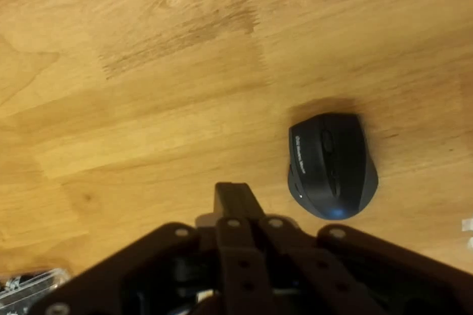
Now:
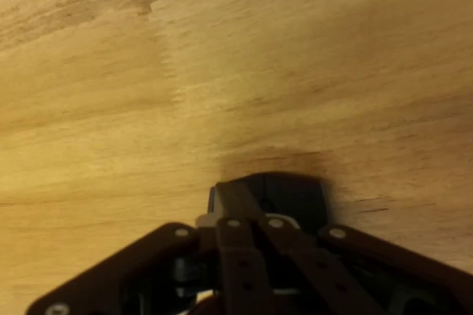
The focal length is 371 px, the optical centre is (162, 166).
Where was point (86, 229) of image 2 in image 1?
[200, 175]
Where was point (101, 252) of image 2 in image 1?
[211, 189]
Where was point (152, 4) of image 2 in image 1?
[254, 27]
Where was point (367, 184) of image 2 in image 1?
[386, 122]
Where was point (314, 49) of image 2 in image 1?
[354, 46]
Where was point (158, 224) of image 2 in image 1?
[253, 164]
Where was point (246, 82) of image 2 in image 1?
[313, 68]
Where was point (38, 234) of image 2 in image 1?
[163, 184]
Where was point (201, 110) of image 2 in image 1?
[284, 88]
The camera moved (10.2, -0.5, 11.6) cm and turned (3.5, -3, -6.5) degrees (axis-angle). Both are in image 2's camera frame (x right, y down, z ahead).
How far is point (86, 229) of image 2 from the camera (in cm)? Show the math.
Match in image 1: (200, 175)
Lens distortion: small
Corrected for the turn = (200, 175) rotated by (-3.5, 3, 6.5) degrees = (217, 203)
Parallax in x = 217 - 86 = 131 px
Pixels from centre = 217 - 162 = 55 px
Depth = (focal length * move right - pixels from centre * move ahead) / parallax = (371 * 10.2 - 55 * 11.6) / 131 = (3784.2 - 638) / 131 = 3146.2 / 131 = 24.0 cm
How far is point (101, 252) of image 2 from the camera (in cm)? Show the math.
Match in image 1: (211, 189)
Lens distortion: small
Corrected for the turn = (211, 189) rotated by (-3.5, 3, 6.5) degrees = (227, 219)
Parallax in x = 227 - 101 = 126 px
Pixels from centre = 227 - 162 = 65 px
Depth = (focal length * move right - pixels from centre * move ahead) / parallax = (371 * 10.2 - 65 * 11.6) / 126 = (3784.2 - 754) / 126 = 3030.2 / 126 = 24.0 cm
